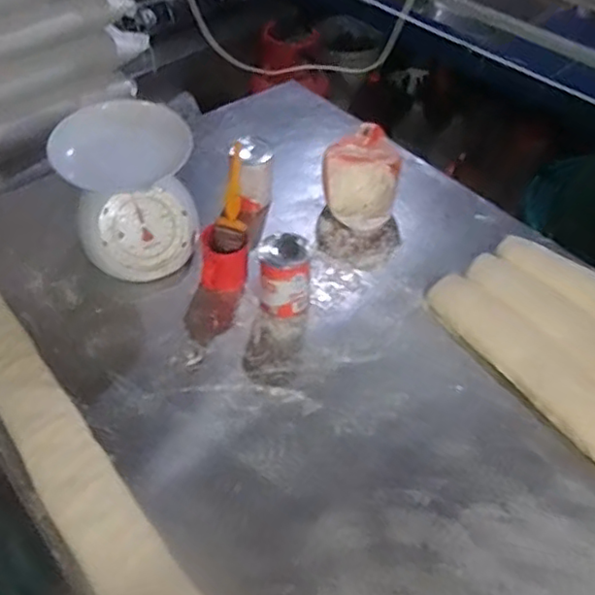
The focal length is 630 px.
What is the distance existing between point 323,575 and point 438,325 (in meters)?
0.395

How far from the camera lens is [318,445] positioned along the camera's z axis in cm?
79.4

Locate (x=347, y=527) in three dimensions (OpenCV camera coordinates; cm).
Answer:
(5.7, 26.3, 72.4)

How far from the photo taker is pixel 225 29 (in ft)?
6.754

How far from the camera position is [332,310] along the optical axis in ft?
3.085

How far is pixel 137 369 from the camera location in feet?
2.823

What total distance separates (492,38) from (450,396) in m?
1.203

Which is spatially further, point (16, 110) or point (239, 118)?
point (16, 110)

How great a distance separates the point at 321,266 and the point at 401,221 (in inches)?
7.02

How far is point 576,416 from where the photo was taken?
32.03 inches

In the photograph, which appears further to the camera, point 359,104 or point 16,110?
point 359,104

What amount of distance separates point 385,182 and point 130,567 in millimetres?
689

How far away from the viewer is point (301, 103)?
130.2 centimetres

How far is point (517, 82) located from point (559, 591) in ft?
5.453

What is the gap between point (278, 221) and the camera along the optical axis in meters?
1.075

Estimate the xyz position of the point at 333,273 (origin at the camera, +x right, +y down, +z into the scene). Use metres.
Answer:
(0.056, -0.038, 0.991)

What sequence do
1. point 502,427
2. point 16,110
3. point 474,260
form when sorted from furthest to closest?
1. point 16,110
2. point 474,260
3. point 502,427

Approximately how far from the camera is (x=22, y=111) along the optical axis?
1.489 metres

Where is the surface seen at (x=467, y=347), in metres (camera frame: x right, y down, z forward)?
(0.241, 0.072, 0.901)

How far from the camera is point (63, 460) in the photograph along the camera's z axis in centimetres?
75.4

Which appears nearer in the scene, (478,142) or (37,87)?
(37,87)

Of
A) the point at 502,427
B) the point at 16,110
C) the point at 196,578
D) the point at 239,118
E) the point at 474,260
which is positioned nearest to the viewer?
the point at 196,578

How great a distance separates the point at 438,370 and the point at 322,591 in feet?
1.100
